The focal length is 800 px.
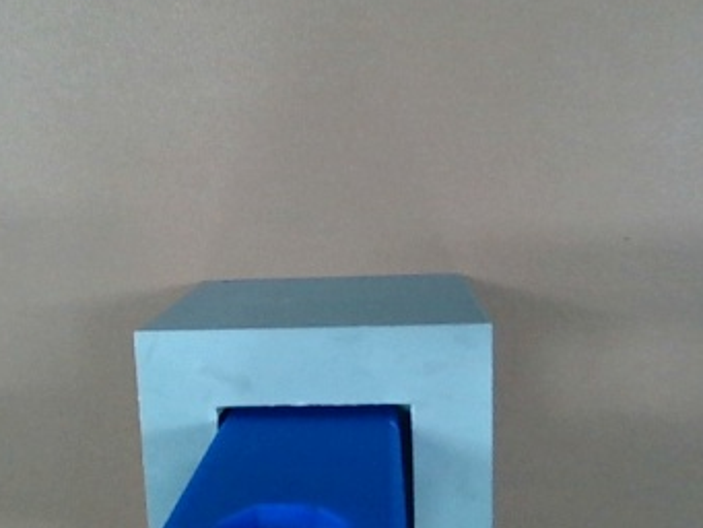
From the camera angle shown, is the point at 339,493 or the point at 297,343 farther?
the point at 297,343

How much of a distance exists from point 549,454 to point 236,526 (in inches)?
6.30

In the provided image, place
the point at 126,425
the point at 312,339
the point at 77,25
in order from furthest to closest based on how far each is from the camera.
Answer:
the point at 126,425, the point at 77,25, the point at 312,339

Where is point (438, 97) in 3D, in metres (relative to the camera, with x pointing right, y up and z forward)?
(0.028, 0.055, 0.263)

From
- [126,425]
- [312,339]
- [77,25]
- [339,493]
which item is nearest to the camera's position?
[339,493]

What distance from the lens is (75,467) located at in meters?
0.286

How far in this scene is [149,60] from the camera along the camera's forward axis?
26.3cm

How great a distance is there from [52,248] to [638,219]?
20.0 cm

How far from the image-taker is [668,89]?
0.261 m

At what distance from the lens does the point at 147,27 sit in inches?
10.31

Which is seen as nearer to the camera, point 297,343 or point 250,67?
point 297,343

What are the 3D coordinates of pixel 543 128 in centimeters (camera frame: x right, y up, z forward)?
(6.3, 4.5, 26.4)

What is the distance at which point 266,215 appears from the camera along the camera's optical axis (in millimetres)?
270

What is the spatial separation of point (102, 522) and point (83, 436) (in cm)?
3.4

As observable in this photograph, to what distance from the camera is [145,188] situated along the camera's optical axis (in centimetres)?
27.0

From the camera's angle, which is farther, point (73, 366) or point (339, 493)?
point (73, 366)

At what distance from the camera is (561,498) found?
0.926 ft

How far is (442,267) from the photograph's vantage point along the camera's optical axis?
10.68 inches

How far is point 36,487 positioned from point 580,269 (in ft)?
0.687

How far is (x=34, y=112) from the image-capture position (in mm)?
267

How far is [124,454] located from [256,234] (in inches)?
3.71

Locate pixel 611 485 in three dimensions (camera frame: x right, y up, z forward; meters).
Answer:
(0.091, -0.078, 0.281)

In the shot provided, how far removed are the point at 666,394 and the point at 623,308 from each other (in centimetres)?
3.5
